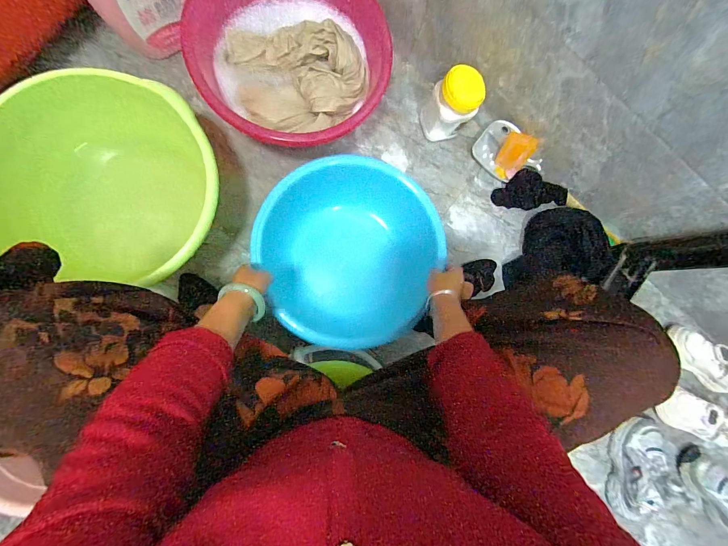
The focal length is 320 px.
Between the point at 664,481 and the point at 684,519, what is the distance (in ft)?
1.034

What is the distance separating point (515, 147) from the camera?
0.725m

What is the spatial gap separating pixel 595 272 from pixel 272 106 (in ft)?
2.749

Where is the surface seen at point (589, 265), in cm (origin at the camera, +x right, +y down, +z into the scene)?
(56.4, -2.0, 80.5)

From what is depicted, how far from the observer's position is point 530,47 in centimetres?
57.2

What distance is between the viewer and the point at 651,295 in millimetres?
870

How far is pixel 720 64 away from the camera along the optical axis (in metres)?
0.426

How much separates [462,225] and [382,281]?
0.264 meters

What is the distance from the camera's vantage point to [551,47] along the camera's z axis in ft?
1.808

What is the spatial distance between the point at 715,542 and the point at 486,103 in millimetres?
1304

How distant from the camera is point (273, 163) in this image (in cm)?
74.5

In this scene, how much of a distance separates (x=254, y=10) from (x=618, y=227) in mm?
940

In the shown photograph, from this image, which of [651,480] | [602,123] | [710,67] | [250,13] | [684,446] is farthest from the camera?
[684,446]

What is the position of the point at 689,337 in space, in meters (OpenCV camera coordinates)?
(0.820, 0.162, 0.812)

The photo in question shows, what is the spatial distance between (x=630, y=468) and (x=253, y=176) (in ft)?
3.705

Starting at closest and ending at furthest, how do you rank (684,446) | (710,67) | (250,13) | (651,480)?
(710,67), (250,13), (651,480), (684,446)

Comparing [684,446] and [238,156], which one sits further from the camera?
[684,446]

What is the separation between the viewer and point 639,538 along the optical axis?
0.852 metres

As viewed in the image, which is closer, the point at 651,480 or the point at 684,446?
the point at 651,480

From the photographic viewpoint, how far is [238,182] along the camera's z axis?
713mm

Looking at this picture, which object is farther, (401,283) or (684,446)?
(684,446)

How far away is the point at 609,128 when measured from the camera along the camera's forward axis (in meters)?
0.597

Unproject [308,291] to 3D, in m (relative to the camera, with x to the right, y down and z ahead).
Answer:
(-0.116, 0.040, 0.680)
